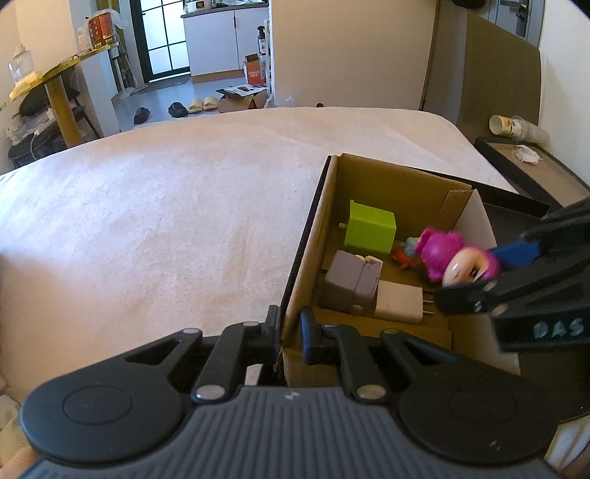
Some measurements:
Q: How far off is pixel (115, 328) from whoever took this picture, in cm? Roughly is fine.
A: 24 centimetres
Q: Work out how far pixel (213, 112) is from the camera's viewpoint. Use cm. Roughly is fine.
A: 164 centimetres
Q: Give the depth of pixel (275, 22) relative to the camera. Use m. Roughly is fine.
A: 1.06 metres
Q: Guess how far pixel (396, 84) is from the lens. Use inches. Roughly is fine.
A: 53 inches
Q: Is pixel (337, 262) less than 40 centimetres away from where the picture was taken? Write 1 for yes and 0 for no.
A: 1
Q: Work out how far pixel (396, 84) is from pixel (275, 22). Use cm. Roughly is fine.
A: 79 centimetres
